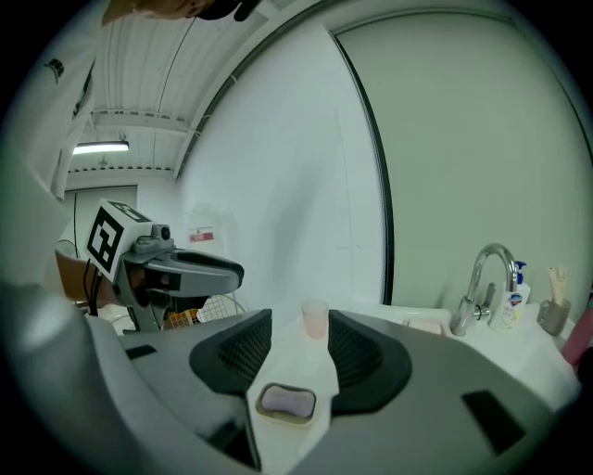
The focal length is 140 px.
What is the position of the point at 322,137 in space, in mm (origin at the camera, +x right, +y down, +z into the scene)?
(102, -395, 470)

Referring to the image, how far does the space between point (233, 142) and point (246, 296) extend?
1.195m

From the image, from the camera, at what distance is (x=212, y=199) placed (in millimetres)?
1231

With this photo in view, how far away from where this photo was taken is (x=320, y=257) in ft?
1.750

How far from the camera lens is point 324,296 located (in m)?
0.533

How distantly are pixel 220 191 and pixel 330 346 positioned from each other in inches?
51.45

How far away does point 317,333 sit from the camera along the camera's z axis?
14.05 inches

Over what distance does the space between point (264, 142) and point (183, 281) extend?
82.6 cm

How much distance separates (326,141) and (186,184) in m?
2.889

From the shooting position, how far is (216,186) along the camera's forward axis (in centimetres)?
116.0

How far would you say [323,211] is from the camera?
19.85 inches

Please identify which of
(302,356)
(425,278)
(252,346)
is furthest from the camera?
(425,278)

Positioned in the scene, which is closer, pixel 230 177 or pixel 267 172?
pixel 267 172

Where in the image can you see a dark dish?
(283,417)

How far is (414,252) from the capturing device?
409 millimetres

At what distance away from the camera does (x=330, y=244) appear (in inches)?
19.68

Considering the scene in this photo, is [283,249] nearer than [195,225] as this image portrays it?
Yes

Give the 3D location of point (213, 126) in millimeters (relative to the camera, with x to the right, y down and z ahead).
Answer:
(-977, -1331, 1245)
